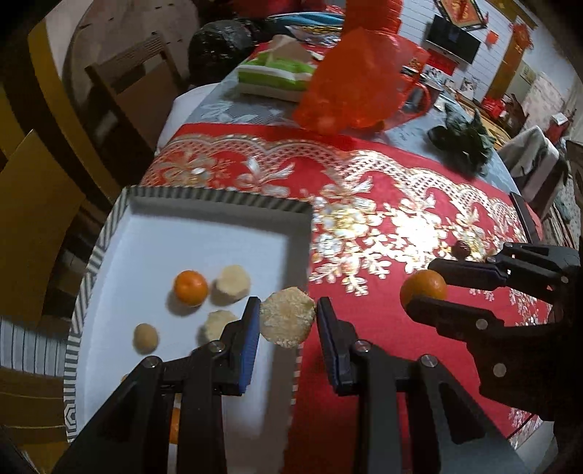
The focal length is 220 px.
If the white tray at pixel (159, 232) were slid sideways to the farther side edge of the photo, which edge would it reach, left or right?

right

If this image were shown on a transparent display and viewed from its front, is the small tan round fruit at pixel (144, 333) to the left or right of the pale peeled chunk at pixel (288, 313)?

left

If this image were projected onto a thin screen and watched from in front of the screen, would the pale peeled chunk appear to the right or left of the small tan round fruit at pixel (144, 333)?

right

